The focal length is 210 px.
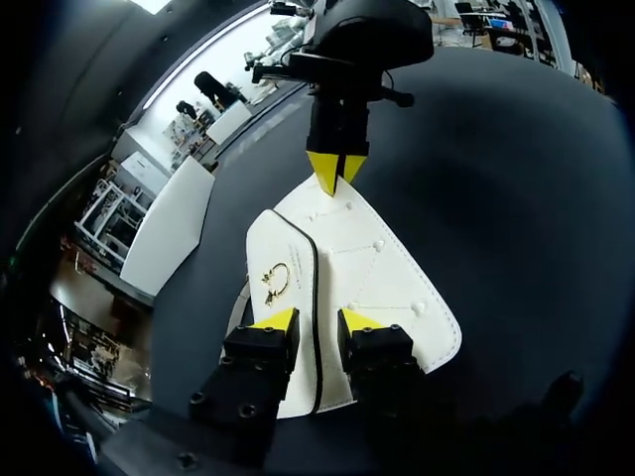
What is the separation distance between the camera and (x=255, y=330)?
0.088m

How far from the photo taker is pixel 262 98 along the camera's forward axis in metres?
1.667

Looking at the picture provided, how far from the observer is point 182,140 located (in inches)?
170.76

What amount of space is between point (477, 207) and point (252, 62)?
8.875ft

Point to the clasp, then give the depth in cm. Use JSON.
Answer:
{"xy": [275, 284], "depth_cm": 16.8}

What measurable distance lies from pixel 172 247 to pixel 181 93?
5.729 metres

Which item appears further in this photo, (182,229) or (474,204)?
(182,229)

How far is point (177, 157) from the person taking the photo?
4540 mm

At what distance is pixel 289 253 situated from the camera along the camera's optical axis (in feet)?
0.566

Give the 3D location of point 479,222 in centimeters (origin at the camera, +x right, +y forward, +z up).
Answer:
(14.4, 14.6, 1.2)

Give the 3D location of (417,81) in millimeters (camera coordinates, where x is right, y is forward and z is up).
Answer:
(228, 341, 353)

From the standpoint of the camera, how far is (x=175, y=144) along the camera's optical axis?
4326 mm

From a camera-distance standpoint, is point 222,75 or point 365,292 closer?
point 365,292

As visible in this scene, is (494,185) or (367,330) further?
(494,185)

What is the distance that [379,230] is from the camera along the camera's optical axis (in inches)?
5.53

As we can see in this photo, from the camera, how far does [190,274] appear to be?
41.3cm

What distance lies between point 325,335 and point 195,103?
19.654ft

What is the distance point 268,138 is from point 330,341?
65.4cm
